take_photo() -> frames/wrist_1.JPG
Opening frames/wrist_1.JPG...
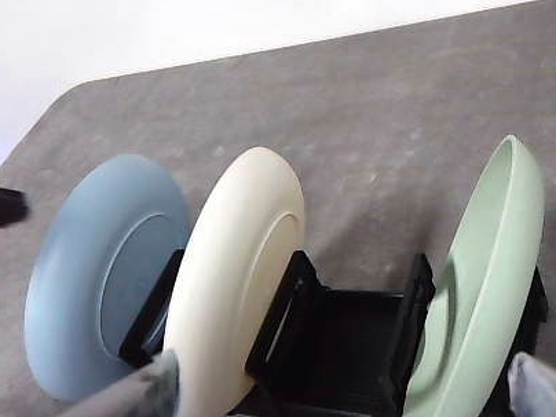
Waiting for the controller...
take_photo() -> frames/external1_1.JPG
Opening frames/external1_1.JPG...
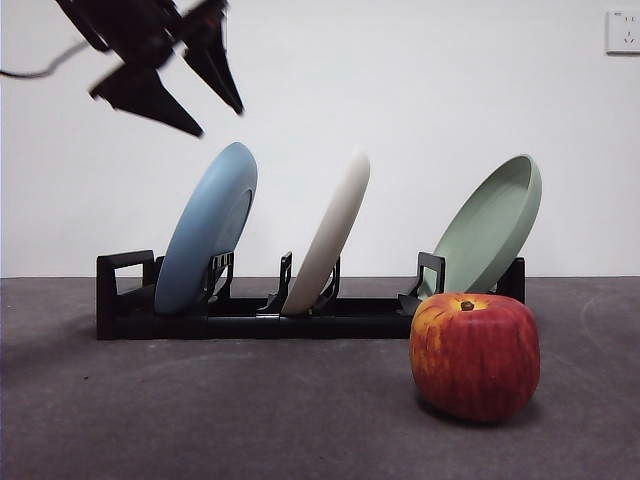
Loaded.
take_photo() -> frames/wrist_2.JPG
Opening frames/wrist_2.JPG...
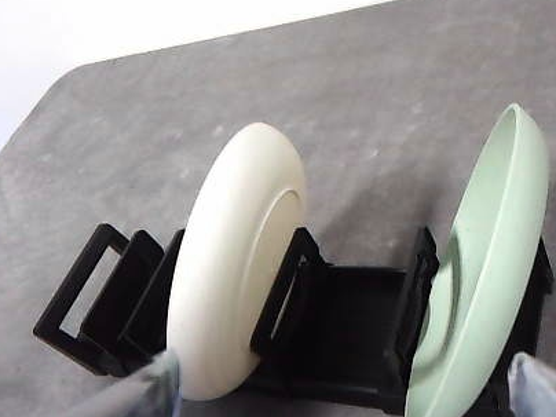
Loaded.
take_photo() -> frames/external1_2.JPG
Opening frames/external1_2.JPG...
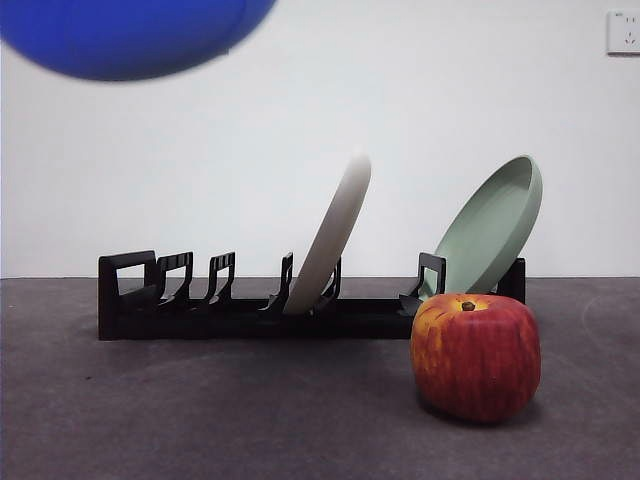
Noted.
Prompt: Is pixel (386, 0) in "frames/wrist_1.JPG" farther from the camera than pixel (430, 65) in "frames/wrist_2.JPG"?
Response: yep

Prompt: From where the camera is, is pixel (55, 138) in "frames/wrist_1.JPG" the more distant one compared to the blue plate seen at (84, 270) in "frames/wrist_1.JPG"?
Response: yep

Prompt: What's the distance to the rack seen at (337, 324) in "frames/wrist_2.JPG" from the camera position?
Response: 48.8 centimetres

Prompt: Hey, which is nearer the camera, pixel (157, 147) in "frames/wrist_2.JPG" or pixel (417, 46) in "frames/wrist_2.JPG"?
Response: pixel (417, 46) in "frames/wrist_2.JPG"

